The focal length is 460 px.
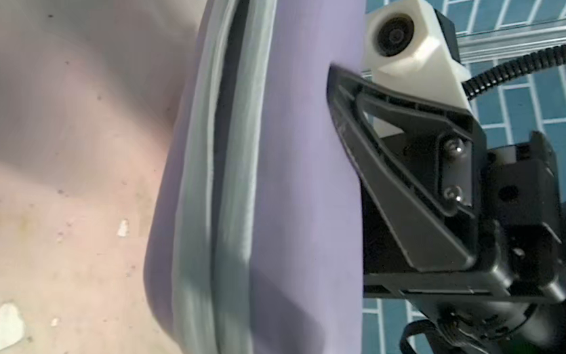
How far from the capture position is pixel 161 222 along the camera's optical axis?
123mm

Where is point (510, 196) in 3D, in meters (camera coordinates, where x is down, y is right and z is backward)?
(0.006, 0.081, -0.202)

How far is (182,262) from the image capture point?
0.382 feet

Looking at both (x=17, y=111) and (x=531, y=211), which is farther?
(x=531, y=211)

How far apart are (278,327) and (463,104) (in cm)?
13.6

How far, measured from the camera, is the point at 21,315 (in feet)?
0.568

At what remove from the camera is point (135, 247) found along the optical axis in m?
0.272

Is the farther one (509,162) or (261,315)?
(509,162)

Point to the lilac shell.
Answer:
(309, 153)

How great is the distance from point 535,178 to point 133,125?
0.651 feet

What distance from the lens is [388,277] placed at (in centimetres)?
19.4

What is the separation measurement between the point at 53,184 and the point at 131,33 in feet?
0.396

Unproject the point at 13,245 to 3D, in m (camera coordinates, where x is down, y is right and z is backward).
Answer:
(0.028, -0.110, -0.169)

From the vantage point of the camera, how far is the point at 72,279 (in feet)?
0.686

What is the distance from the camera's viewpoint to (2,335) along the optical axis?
162 mm

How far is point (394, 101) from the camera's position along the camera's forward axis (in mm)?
182

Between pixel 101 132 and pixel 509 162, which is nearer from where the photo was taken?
pixel 509 162

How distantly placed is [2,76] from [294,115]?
0.405 ft
